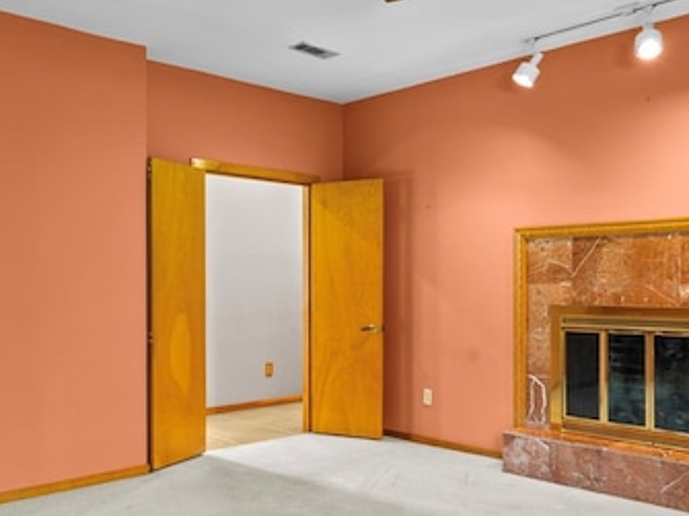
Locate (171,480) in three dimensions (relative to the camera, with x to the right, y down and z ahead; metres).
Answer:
(-1.08, 1.39, 4.30)

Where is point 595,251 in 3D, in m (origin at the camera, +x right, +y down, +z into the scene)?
(1.53, -0.03, 4.80)

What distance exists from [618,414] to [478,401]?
924 millimetres

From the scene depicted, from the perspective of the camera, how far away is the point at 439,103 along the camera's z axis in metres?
5.60

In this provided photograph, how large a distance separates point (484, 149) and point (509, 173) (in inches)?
10.5

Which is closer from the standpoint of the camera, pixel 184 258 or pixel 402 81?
pixel 184 258

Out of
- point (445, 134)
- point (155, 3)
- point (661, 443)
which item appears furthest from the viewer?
point (445, 134)

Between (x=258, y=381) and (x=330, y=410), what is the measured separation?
1.48 meters

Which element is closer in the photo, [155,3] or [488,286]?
[155,3]

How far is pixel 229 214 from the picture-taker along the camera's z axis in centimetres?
699

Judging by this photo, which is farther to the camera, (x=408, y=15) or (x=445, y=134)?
(x=445, y=134)

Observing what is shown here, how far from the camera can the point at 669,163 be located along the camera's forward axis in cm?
455

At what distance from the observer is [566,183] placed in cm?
496

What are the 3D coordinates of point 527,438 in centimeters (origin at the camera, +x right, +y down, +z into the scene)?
(111, 114, 469)

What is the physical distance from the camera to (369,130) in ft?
19.8

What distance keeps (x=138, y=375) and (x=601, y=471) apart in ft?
9.20

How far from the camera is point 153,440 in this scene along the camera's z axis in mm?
4479

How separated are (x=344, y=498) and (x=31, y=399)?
1873mm

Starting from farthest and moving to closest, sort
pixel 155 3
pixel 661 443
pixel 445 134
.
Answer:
pixel 445 134 → pixel 661 443 → pixel 155 3

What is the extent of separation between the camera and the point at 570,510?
159 inches

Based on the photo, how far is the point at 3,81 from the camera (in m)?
3.76

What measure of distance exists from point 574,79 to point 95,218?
3.19 metres

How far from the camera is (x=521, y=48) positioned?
4965mm
